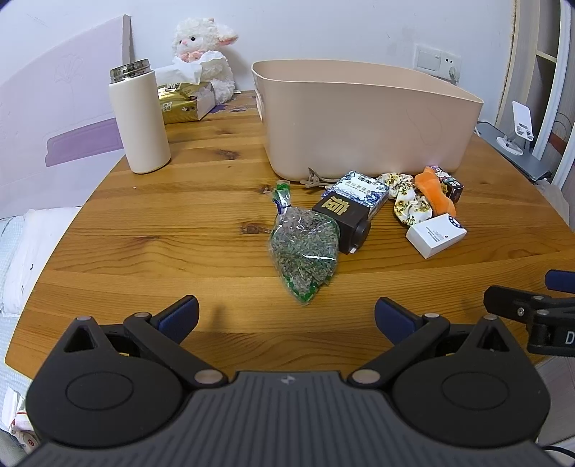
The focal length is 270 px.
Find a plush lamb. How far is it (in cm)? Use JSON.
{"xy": [198, 36], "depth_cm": 45.1}
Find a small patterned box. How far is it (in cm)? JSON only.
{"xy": [362, 188], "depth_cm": 25.0}
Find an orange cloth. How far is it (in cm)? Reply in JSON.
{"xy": [428, 184], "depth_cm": 24.0}
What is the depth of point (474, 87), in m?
0.62
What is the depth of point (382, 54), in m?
0.58
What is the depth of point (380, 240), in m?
0.23
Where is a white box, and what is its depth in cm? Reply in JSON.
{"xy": [432, 235], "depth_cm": 21.3}
